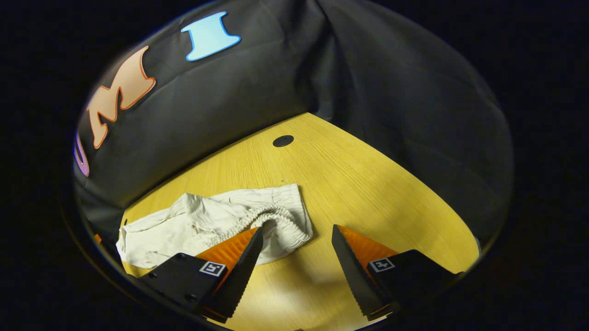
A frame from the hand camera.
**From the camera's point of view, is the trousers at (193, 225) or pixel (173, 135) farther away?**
pixel (173, 135)

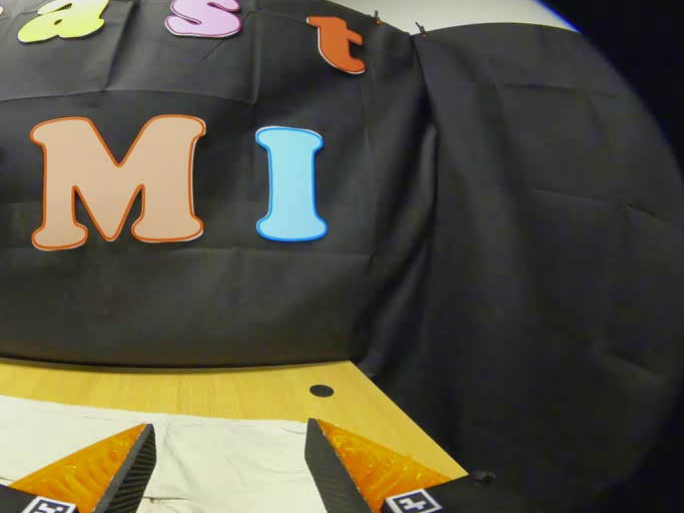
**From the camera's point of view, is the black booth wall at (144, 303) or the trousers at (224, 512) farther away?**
the black booth wall

